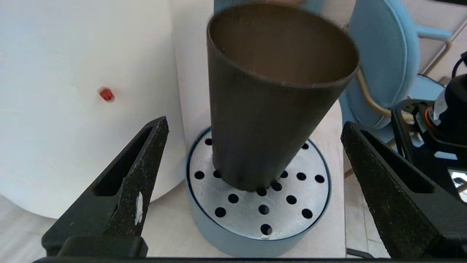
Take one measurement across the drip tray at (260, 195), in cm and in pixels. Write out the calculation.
True span ≈ 10.9 cm
Opposite edges: (187, 187), (328, 204)
Apparent span = √((328 - 187)² + (204 - 187)²) = 142 px
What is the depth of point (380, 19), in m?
0.643
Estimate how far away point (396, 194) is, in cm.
8.2
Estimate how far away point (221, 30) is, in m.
0.133
